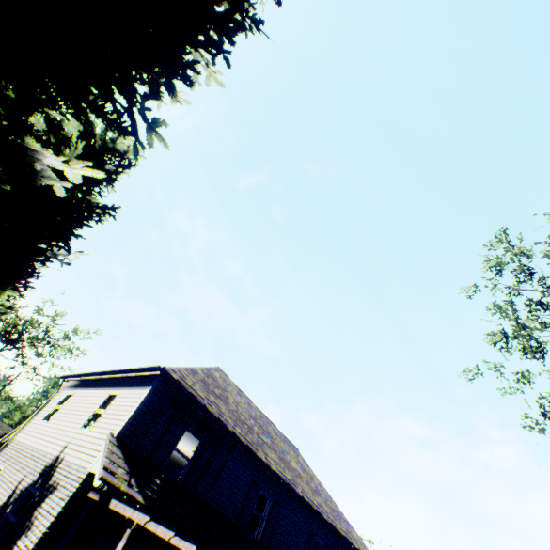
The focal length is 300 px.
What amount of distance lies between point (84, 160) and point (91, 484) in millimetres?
9029

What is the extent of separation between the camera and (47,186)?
19.6 ft

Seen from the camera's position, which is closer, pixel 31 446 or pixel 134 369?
pixel 134 369

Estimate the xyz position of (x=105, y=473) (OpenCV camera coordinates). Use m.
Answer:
(-4.58, 5.38, 8.19)

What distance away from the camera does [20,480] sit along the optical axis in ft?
35.7

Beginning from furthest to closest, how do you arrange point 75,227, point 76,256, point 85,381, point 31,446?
point 85,381 → point 31,446 → point 76,256 → point 75,227

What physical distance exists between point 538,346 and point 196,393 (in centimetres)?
1580

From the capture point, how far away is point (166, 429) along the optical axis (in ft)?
35.5

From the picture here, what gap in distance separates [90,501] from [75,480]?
0.76m

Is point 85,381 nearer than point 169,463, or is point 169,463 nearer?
point 85,381

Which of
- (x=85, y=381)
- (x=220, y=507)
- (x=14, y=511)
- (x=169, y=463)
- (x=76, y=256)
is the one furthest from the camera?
(x=169, y=463)

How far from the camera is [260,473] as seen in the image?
13586mm

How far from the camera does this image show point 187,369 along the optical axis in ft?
43.5

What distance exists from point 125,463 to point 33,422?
9.66 meters

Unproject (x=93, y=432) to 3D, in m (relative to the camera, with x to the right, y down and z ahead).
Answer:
(-6.35, 5.53, 10.59)

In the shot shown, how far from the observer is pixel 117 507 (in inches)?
294

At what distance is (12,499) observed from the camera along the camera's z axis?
10107mm

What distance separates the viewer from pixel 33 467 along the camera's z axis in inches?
437

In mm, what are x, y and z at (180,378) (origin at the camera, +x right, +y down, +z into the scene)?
(-3674, 4004, 11659)

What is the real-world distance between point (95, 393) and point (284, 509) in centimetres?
1019

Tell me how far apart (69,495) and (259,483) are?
25.2 ft

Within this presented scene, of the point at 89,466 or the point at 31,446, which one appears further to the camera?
the point at 31,446

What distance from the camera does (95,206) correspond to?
22.9ft
